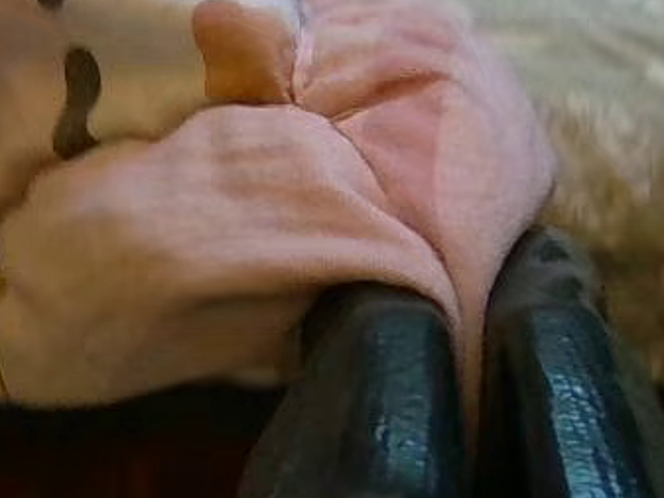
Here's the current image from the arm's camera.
| est. distance the pink blanket at (265, 201) to point (645, 8) | 50 cm |
| the pink blanket at (265, 201) depth (from camera) | 9 cm |
| nearer of point (452, 268) and point (651, 77) | Point (452, 268) |
| point (645, 8) camera distance | 51 cm |
| point (259, 249) depth | 9 cm |
| point (629, 69) depth estimate | 49 cm |
| z offset point (531, 6) from point (464, 160) | 40 cm |
| estimated 3D distance, point (452, 268) to point (629, 69) | 46 cm |
